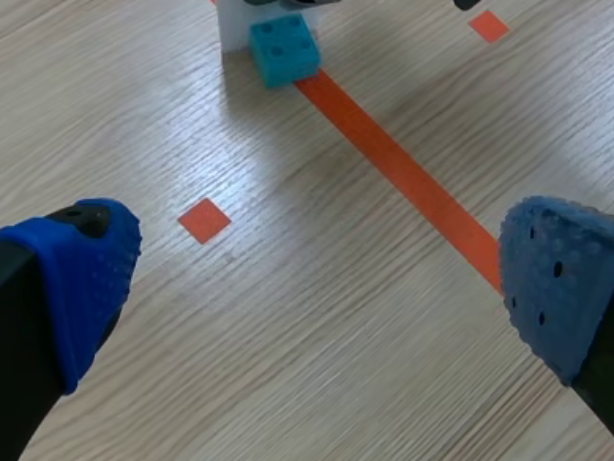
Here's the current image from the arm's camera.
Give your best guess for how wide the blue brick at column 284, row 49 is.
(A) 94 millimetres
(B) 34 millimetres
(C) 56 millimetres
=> B
